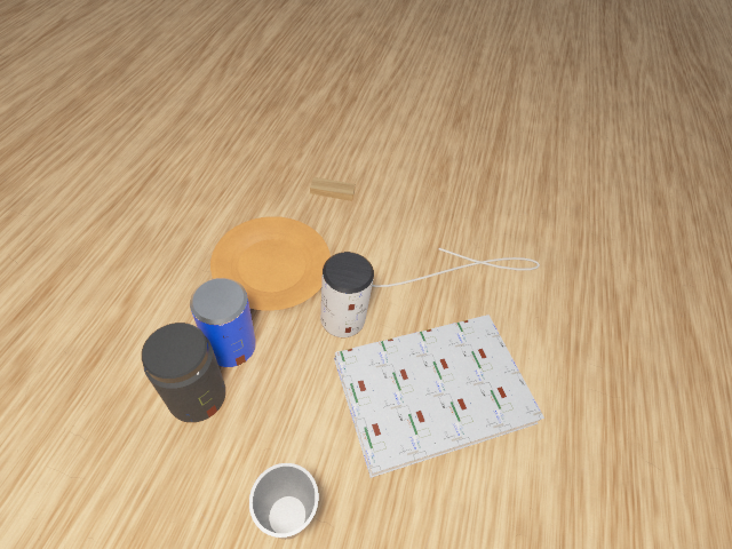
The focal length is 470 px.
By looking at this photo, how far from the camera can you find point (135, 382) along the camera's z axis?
608 millimetres

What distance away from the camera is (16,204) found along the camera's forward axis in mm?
760

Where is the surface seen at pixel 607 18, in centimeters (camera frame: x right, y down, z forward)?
(71.4, -75.4, 138.8)

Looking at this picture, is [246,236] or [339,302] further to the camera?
[246,236]

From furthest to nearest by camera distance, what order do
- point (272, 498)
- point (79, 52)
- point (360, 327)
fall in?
point (79, 52), point (360, 327), point (272, 498)

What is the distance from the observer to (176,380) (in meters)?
0.486

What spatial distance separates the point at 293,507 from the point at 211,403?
6.05 inches

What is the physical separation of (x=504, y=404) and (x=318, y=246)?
363 millimetres

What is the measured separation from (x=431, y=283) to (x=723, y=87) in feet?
3.494

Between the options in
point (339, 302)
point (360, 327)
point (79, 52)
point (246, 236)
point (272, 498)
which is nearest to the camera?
point (272, 498)

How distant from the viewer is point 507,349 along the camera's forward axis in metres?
0.666

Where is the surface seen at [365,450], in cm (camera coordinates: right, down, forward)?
(-0.1, 21.1, 56.5)

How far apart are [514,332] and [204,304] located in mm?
447

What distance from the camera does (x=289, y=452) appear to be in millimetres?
576

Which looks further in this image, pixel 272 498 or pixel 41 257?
pixel 41 257

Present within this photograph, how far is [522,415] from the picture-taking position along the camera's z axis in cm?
61.0

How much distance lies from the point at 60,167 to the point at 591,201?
97.0cm

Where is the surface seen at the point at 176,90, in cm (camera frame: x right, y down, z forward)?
(-39.3, -38.1, 97.7)

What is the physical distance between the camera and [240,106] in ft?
3.174

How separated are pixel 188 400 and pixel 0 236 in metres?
0.456

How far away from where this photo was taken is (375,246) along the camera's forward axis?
30.84 inches

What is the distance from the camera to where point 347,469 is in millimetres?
571

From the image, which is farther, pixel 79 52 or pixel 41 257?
pixel 79 52
